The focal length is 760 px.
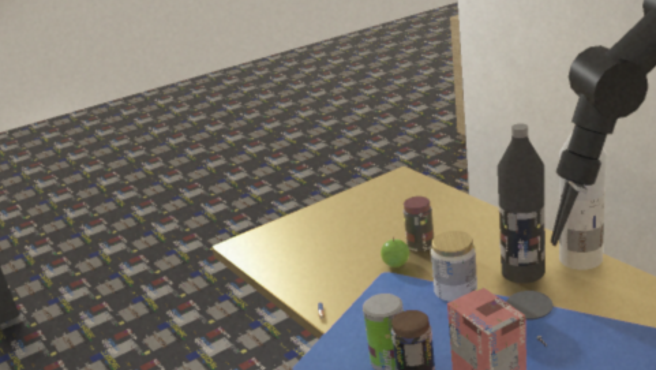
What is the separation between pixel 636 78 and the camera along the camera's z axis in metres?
1.019

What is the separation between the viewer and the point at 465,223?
5.534 feet

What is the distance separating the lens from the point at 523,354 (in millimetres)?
1091

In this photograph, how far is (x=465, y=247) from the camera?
137.5cm

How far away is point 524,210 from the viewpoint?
137.3 cm

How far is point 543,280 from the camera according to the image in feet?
4.730

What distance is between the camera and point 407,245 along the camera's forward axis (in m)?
1.559
